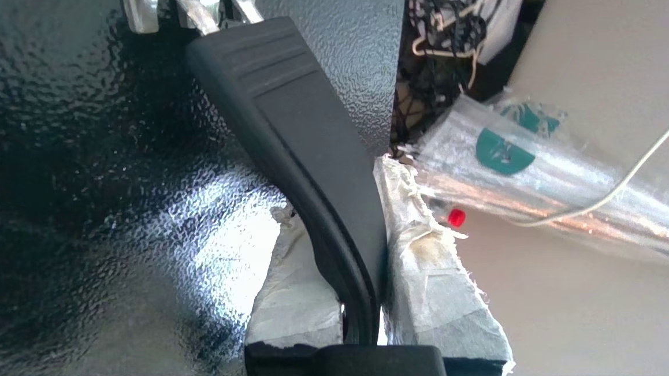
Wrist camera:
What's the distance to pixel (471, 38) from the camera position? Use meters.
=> Depth: 0.811 meters.
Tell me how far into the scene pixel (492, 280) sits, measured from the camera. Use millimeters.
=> I'd estimate 692 millimeters.
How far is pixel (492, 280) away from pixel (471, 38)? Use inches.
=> Best guess: 19.9 inches.
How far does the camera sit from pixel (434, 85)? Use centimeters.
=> The depth is 79.1 centimeters.
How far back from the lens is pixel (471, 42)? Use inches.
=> Roughly 32.1 inches from the viewpoint.
